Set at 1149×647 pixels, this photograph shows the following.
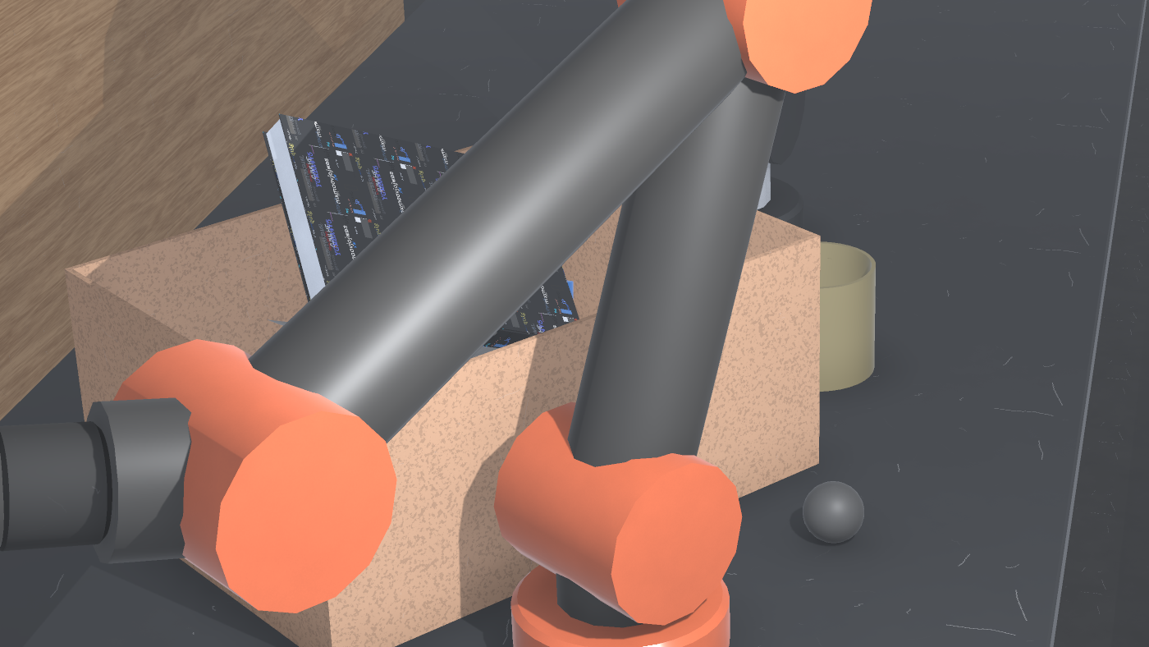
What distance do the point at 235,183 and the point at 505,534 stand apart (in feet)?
3.978

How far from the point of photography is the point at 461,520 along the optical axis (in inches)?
59.72

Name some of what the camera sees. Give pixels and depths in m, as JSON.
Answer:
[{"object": "ball", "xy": [833, 511], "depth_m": 1.587}]

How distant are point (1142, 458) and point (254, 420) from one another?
7.138 ft

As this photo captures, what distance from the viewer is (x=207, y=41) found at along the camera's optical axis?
8.279 ft

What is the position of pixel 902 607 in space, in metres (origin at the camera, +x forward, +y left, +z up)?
(1.535, -0.203, -0.176)

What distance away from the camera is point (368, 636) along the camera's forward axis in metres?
1.498

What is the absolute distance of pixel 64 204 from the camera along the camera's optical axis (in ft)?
7.317

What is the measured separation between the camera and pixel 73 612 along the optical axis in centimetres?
156.6

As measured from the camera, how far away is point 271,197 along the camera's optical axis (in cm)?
220.9

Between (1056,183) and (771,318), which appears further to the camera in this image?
(1056,183)

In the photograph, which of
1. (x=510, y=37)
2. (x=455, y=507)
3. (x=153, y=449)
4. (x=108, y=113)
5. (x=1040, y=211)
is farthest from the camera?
(x=510, y=37)

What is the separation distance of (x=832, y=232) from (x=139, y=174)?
0.705 meters

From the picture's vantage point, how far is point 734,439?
5.411 feet

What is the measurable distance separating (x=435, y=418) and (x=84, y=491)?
0.374m

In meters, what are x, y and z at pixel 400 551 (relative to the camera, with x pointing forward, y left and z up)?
(1.493, 0.105, -0.137)

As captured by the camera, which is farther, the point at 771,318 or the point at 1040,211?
the point at 1040,211

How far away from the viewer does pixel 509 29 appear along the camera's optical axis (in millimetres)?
2632
